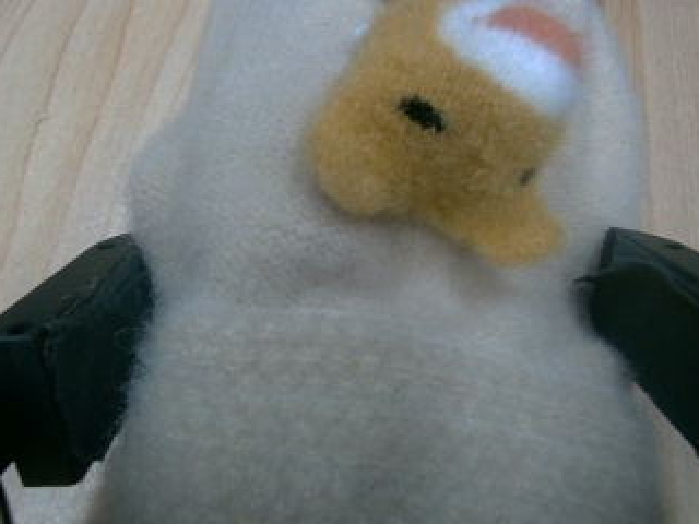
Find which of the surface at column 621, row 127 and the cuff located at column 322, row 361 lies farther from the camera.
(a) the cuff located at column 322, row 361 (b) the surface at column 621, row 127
b
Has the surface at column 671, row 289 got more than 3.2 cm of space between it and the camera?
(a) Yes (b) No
a
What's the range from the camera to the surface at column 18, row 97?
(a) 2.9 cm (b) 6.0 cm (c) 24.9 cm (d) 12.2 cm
d
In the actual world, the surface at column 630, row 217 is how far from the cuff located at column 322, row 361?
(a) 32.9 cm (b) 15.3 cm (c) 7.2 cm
c
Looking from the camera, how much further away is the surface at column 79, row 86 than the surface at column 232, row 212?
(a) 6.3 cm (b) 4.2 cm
b
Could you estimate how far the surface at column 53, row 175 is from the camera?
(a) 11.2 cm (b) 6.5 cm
a
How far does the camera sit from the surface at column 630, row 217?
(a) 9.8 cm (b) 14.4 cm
a
